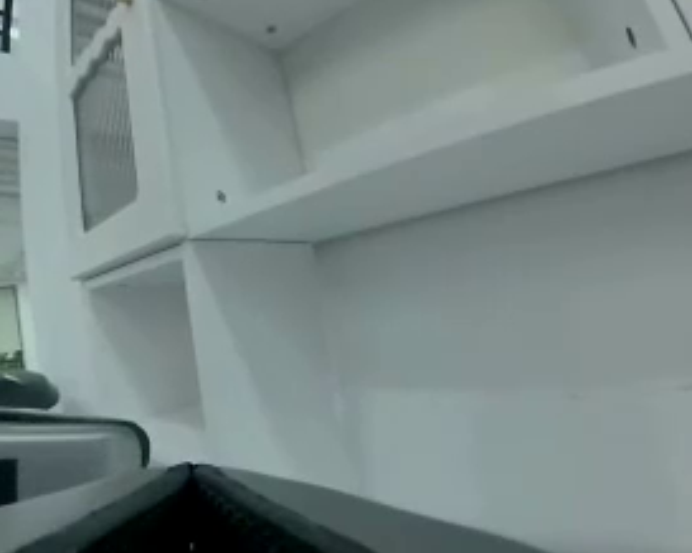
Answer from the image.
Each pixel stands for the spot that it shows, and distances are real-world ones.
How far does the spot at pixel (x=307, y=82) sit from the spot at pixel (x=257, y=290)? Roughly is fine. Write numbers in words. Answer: Thirty-three centimetres.
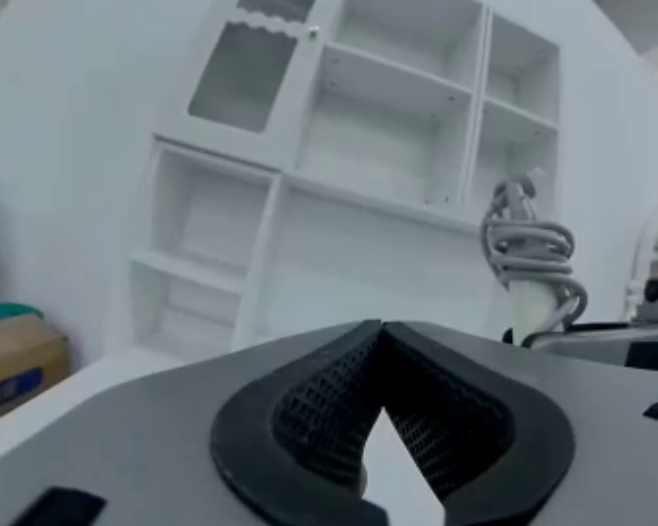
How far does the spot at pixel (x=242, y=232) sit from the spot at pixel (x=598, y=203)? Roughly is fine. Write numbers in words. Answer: One hundred thirty-three centimetres.
